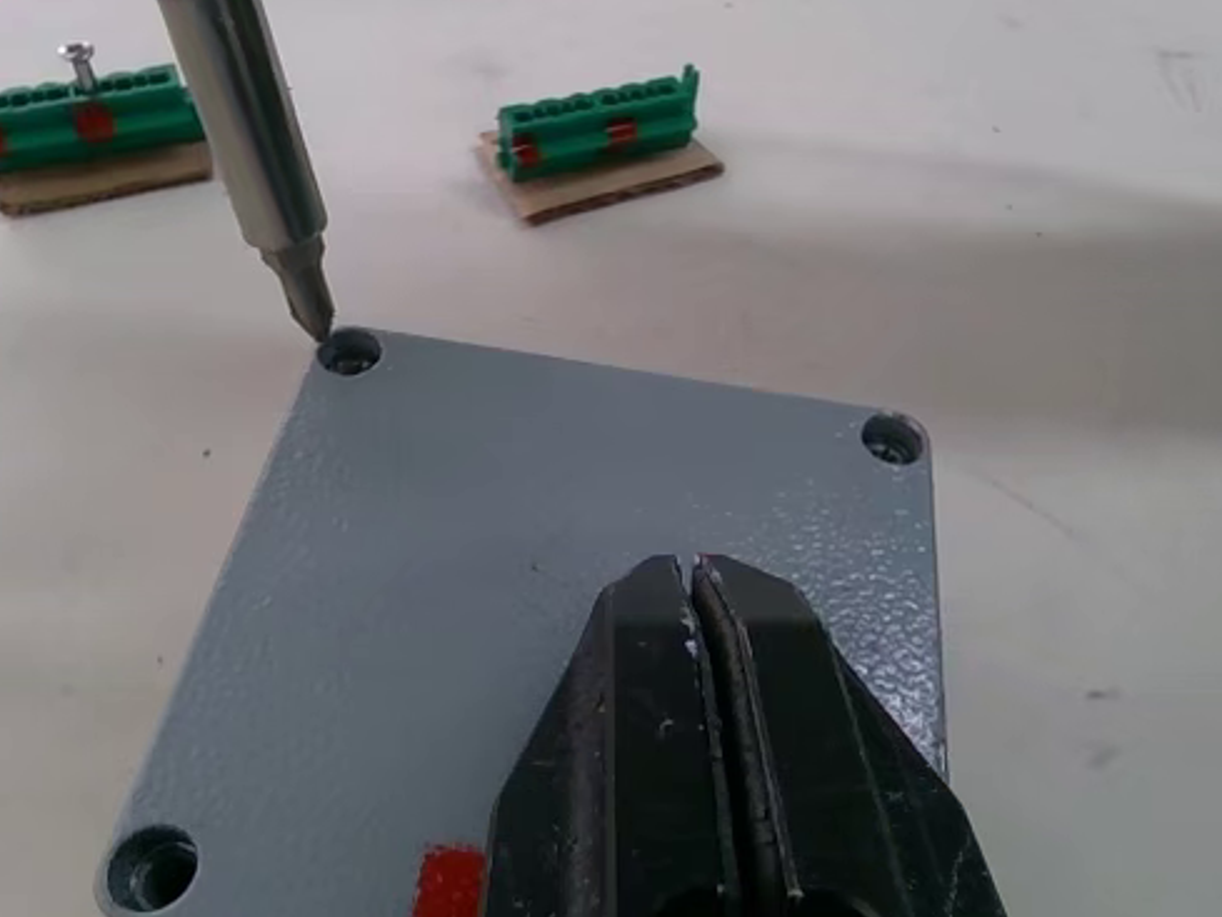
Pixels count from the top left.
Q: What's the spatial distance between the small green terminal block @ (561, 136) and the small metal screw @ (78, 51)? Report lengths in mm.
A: Approximately 99 mm.
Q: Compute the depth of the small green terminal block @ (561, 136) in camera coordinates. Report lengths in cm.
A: 21.8 cm from the camera.
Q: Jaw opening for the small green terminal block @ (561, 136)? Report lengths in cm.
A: Probably around 1.4 cm.
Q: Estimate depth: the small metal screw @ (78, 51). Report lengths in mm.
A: 195 mm from the camera.
